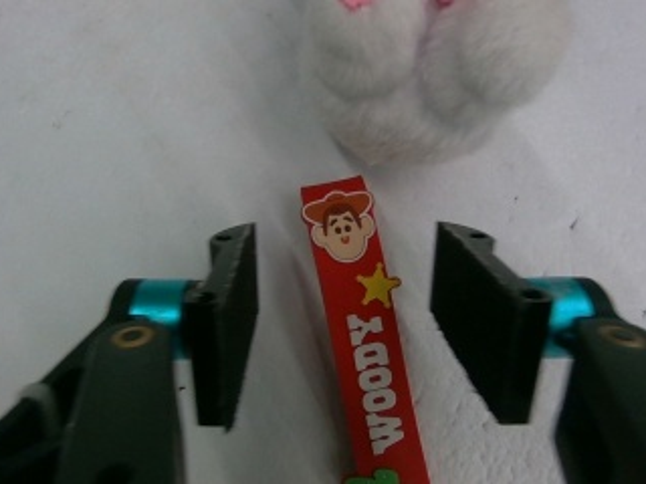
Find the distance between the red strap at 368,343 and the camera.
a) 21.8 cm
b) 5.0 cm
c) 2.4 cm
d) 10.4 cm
d
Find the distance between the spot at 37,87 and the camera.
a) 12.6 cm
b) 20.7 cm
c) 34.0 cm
a
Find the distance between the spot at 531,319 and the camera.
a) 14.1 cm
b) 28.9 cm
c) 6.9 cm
c
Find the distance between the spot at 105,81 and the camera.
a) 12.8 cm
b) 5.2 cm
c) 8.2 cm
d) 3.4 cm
a
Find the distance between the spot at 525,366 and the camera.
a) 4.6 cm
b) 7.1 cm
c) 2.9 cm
b
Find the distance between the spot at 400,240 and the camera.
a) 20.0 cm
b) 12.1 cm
b
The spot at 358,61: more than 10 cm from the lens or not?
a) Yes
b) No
b
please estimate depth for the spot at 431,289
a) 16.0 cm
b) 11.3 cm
b
